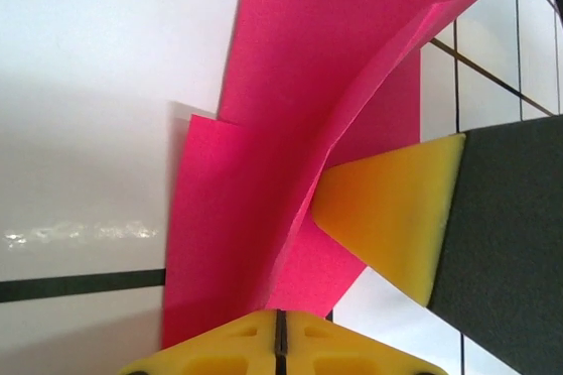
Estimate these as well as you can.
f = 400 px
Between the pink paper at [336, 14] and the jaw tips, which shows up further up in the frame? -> the pink paper at [336, 14]
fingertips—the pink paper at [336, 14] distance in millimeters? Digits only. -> 96
